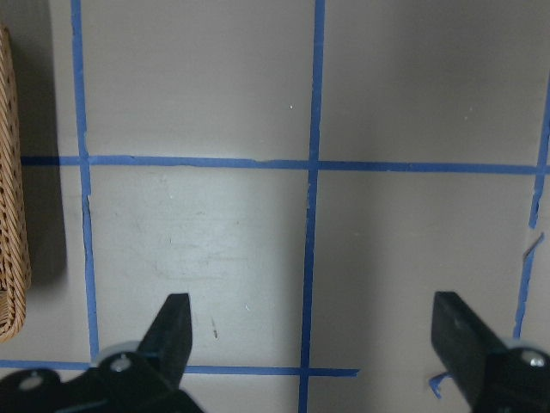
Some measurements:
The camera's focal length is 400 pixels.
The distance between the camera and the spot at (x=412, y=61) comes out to 39.8 cm.
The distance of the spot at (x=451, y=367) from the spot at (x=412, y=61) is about 34.1 cm.
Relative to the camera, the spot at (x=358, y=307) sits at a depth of 44.4 cm.
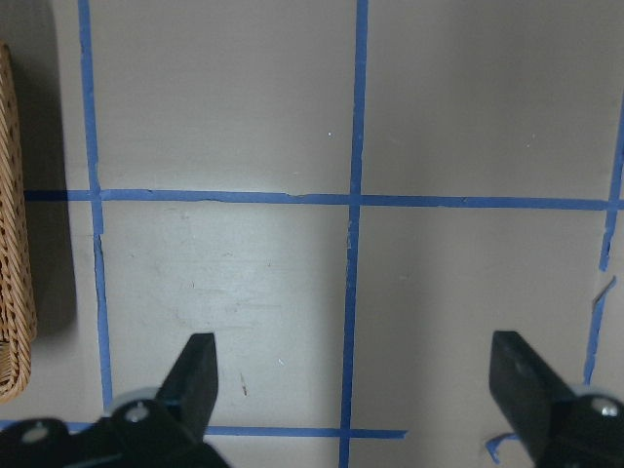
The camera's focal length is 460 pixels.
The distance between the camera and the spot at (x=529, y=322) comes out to 43.8 cm.
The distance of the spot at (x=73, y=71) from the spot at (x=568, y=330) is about 51.3 cm.
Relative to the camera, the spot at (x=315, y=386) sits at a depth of 44.9 cm.
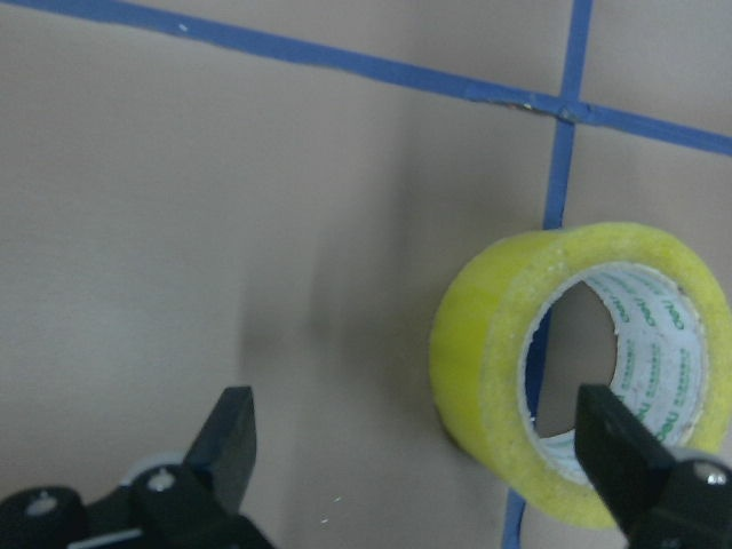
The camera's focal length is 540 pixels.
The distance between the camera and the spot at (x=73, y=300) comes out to 19.2 cm.
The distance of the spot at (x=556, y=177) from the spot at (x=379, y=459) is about 14.4 cm.
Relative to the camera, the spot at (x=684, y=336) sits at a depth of 20.7 cm.
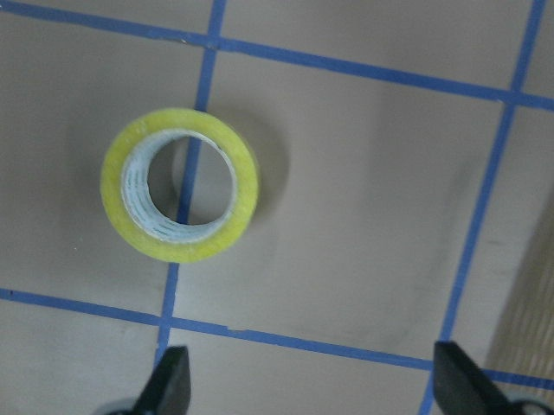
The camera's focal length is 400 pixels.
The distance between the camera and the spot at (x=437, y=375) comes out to 14.2 cm.
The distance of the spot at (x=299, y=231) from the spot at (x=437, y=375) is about 19.9 cm.
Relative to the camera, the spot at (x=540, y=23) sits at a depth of 30.6 cm.
